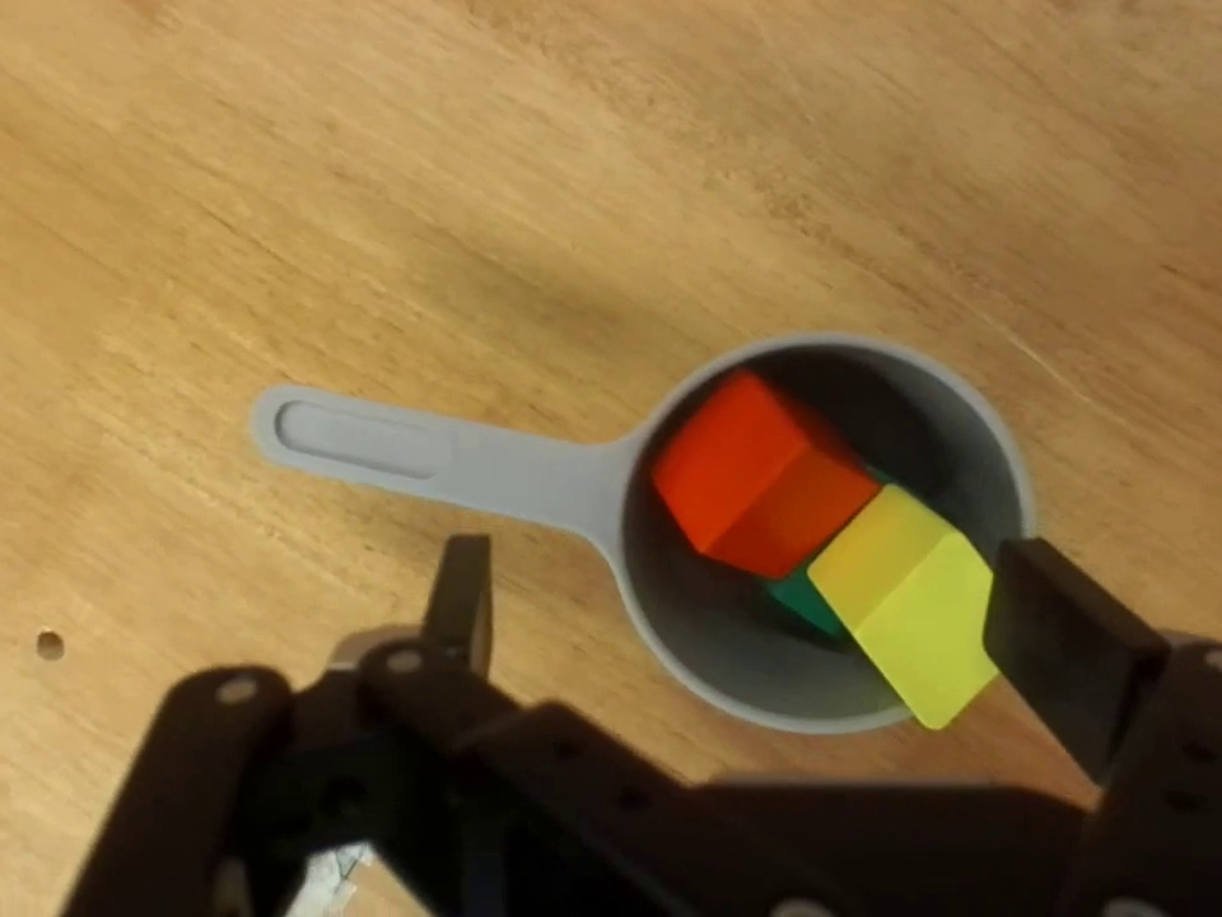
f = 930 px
Prompt: With the wrist camera held in place, toward which side should the yellow block at <901, 575> be moved to centre it horizontally in the image?
Response: Left

Prompt: How do I get the yellow block at <901, 575> to the location of the square-sided red-orange block at <766, 485>? Answer in camera directions: left/right, up/down, forward/back. I need it in centimeters. No need to be exact.
Response: Left by 3 centimeters, up by 2 centimeters and back by 0 centimeters

Prompt: With an aperture of 5.5 centimeters, is the gripper too narrow for the yellow block at <901, 575>?
Response: No

